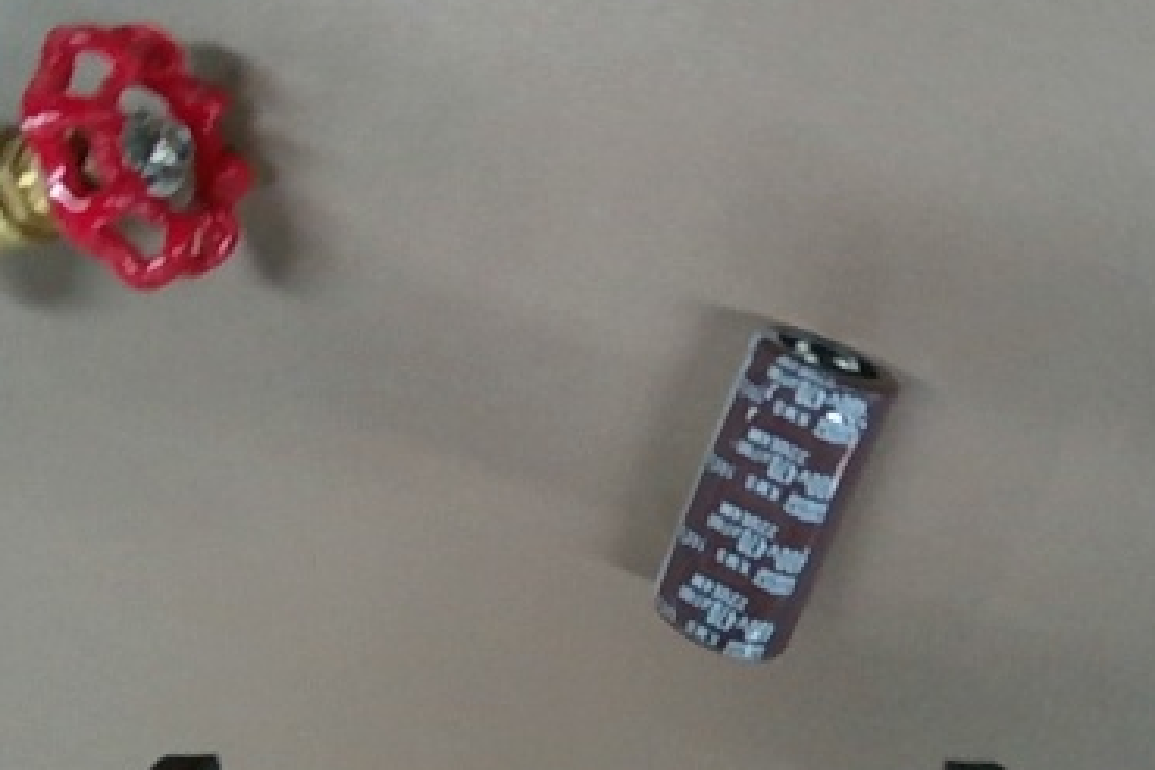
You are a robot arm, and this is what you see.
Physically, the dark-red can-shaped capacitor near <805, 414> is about 6.4 cm in length.
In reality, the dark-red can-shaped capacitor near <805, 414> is 2.7 cm wide.
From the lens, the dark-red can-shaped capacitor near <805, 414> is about 22.5 cm away.
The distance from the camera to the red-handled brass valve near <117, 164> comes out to 21.6 cm.
